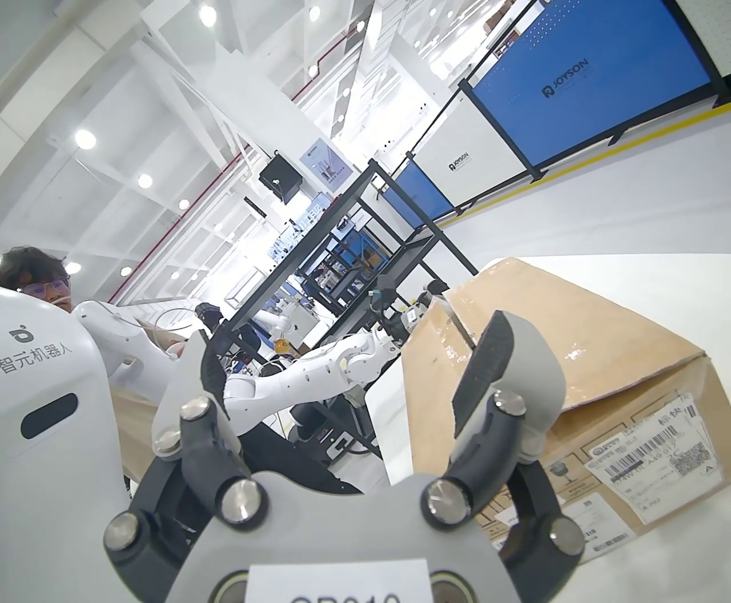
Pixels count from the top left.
Query: From the camera, how far is the label at pixel column 650, row 456?
Result: The photo places the label at pixel column 650, row 456 at a depth of 19.9 cm.
Query: Is the point at column 260, row 297 more than 50 cm from where the picture was taken? Yes or no?
Result: yes
Query: Estimate the camera's range to the point at column 573, row 262.
Result: Looking through the camera, the point at column 573, row 262 is about 56.2 cm away.
